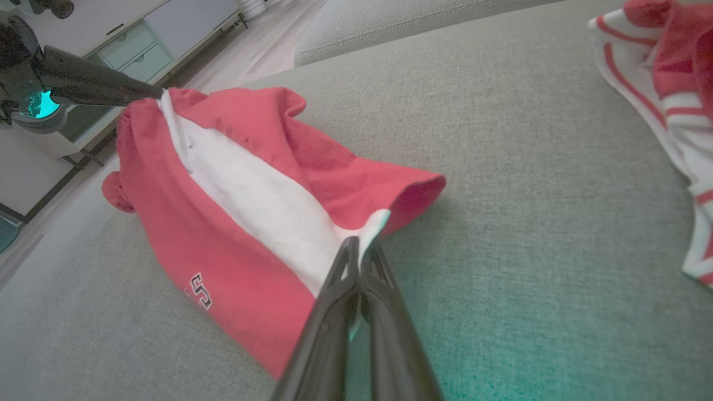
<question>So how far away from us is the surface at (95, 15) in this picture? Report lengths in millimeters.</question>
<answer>1827 mm</answer>
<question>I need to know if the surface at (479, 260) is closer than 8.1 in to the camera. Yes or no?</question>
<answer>yes</answer>
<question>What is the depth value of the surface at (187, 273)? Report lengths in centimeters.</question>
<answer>15.8 cm</answer>
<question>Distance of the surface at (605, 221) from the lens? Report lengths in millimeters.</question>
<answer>108 mm</answer>
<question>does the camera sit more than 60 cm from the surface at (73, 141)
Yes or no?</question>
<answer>yes</answer>
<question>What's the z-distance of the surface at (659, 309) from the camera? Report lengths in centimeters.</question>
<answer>8.8 cm</answer>
